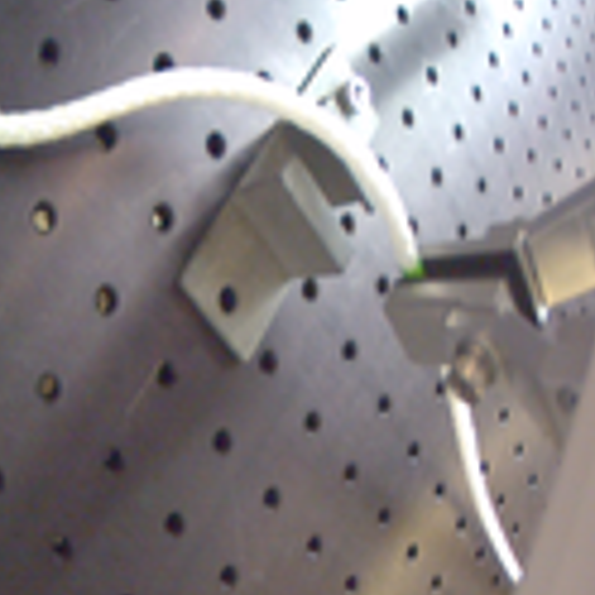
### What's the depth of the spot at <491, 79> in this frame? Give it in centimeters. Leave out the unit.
23.6

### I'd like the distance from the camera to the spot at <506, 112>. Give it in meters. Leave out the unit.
0.243

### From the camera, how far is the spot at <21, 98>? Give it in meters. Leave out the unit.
0.117

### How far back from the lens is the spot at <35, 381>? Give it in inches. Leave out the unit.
4.8

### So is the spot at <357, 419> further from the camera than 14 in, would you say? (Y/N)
N

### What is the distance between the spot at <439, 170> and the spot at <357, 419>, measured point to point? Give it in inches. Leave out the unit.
3.5

